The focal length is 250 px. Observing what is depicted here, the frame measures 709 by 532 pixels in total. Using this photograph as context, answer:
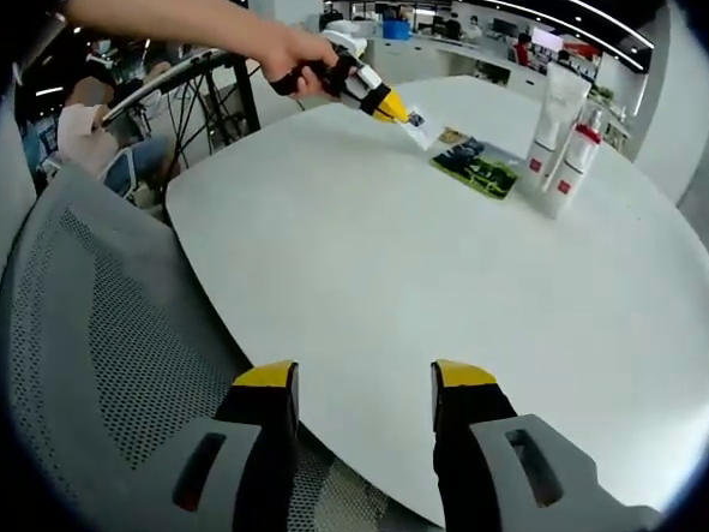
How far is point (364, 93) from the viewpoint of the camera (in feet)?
0.900

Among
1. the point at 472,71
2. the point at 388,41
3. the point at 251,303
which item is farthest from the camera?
the point at 472,71

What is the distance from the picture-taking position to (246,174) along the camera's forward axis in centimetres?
32.5

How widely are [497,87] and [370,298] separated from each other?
103.4cm

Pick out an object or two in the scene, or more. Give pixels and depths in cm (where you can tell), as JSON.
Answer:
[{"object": "white round table", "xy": [458, 294], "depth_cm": 20.4}, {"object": "green sachet", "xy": [479, 168], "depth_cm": 31.2}, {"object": "grey mesh chair", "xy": [98, 368]}]

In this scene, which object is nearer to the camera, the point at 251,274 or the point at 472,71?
the point at 251,274

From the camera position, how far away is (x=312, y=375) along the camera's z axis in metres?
0.171

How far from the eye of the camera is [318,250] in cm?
23.8

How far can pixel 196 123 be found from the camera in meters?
1.207

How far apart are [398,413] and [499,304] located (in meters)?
0.126

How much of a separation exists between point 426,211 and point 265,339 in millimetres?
204

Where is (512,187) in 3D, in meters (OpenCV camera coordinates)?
(0.219, -0.106, 0.290)

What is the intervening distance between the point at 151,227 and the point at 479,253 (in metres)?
0.374

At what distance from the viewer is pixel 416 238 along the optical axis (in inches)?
9.53

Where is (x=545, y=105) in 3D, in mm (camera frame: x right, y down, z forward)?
(230, -192, 193)

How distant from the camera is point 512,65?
159.3 cm

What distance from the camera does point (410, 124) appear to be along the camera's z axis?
1.003 feet

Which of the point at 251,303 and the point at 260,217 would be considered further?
the point at 260,217
